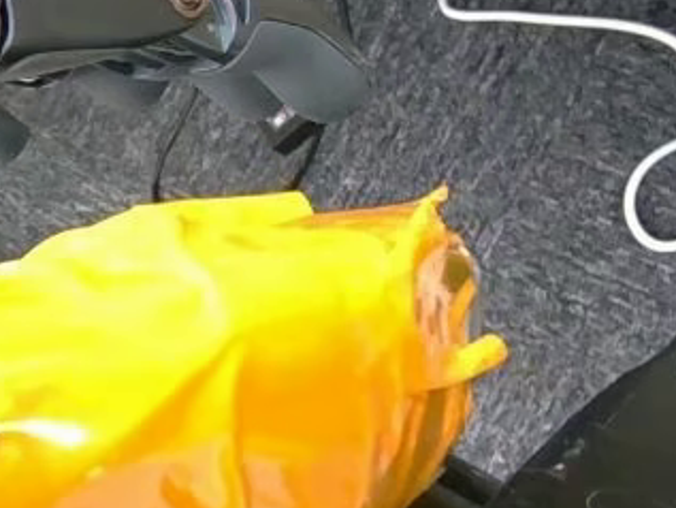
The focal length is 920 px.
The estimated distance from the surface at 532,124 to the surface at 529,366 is 0.183 meters.
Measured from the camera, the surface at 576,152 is 0.736 meters away.
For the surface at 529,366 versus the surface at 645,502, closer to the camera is the surface at 645,502.
